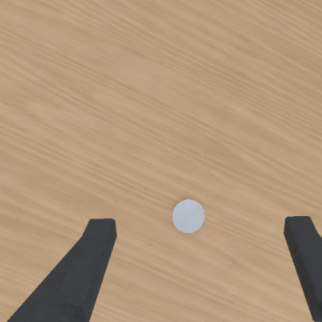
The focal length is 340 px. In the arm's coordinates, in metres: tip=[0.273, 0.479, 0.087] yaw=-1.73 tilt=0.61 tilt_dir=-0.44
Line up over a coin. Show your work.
Coin: pixel (188, 216)
Where the gripper would land, going straight down: (168, 209)
Gap right in the picture ≈ 0.013 m
Gap up in the picture ≈ -0.005 m
Picture right, in the arm's axes = (cos(yaw), sin(yaw)) = (cos(-1.73), sin(-1.73)) = (-0.159, -0.987)
Picture up, in the arm's axes = (-sin(yaw), cos(yaw)) = (0.987, -0.159)
Move = gap right × picture right + gap up × picture up = 0.013 × (-0.159, -0.987) + (-0.005) × (0.987, -0.159) = (-0.007, -0.012) m
Target = tip + move = (0.273, 0.479) + (-0.007, -0.012) = (0.266, 0.467) m
Distance to move = √((-0.007)² + (-0.012)²) = 0.014 m
Lined up to begin with (within 0.02 m)? 0.014 < 0.02, so yes
